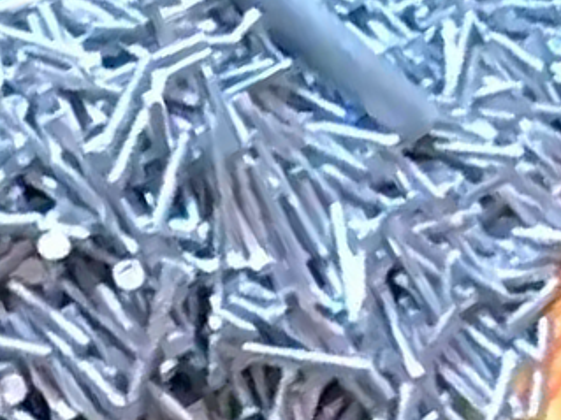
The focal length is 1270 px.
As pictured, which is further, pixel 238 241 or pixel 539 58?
pixel 539 58

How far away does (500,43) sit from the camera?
0.686 meters

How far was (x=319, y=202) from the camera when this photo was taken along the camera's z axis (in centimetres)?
51.0

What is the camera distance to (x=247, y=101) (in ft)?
1.682

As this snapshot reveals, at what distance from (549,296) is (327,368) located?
0.505ft

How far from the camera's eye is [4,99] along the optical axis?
0.454 metres

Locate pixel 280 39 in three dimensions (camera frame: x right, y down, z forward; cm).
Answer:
(0.0, -7.6, 55.9)

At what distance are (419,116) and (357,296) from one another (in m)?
0.108

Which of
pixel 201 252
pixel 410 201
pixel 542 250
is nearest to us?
pixel 201 252

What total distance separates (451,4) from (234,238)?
263 millimetres

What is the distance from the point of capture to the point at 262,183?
1.600ft

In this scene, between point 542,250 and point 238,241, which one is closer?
point 238,241

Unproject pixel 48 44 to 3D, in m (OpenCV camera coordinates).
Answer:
(-0.088, -0.062, 0.472)

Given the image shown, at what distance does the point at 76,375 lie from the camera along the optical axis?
1.390 ft

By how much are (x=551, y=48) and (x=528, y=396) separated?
24.2 centimetres

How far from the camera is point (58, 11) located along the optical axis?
1.623ft

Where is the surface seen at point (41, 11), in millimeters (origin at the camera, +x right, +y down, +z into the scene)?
(-93, -77, 484)

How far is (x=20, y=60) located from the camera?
456 mm

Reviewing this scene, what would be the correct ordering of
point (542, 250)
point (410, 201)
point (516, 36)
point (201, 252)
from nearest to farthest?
point (201, 252)
point (410, 201)
point (542, 250)
point (516, 36)

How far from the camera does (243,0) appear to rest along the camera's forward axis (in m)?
0.556

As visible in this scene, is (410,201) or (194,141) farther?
(410,201)

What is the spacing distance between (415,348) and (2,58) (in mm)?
197

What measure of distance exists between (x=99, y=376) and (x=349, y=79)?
196mm
